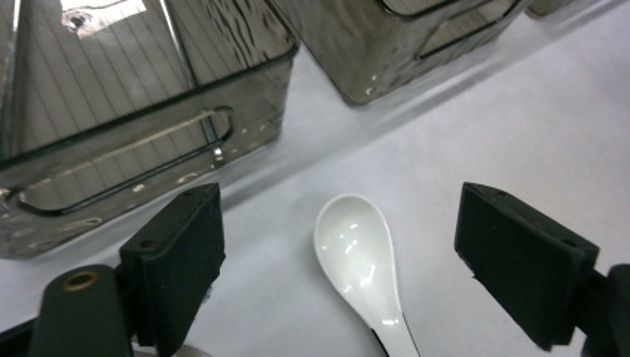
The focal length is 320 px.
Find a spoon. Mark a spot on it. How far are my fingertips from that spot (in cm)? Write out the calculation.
Where the fingertips would meet: pixel (342, 200), depth ≈ 11.4 cm
Spoon: pixel (360, 268), depth ≈ 17.7 cm
Ahead = object depth − fingertip depth = 17.7 − 11.4 = 6.3 cm
Right of the fingertips ≈ 1.5 cm
Down from the fingertips ≈ 4.2 cm
Distance = √(ahead² + right² + down²) = √(6.3² + 1.5² + 4.2²) = 7.7 cm
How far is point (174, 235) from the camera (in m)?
0.07
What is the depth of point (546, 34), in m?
0.26
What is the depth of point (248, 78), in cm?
12.2
